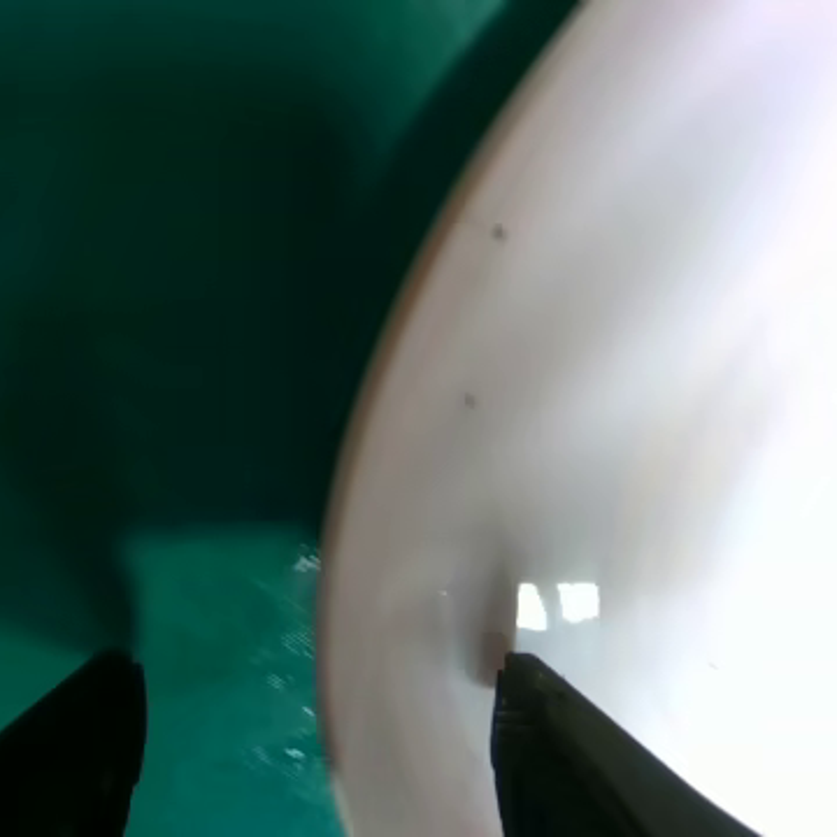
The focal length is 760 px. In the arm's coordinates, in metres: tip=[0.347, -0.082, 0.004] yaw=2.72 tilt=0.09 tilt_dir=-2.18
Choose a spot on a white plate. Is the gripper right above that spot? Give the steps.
White plate: at (705, 419)
Going straight down, the gripper lands at: (311, 655)
Error right in the picture ≈ 0.049 m
Error up in the picture ≈ 0.032 m
Picture right, in the arm's axes = (cos(yaw), sin(yaw)) = (cos(2.72), sin(2.72)) = (-0.912, 0.409)
Picture up, in the arm's axes = (-sin(yaw), cos(yaw)) = (-0.409, -0.912)
Move = error right × picture right + error up × picture up = 0.049 × (-0.912, 0.409) + 0.032 × (-0.409, -0.912) = (-0.058, -0.009) m
Target = tip + move = (0.347, -0.082) + (-0.058, -0.009) = (0.289, -0.091) m
Length of the move = √((-0.058)² + (-0.009)²) = 0.059 m
Lined up (within 0.02 m)? 0.059 ≥ 0.02, so no
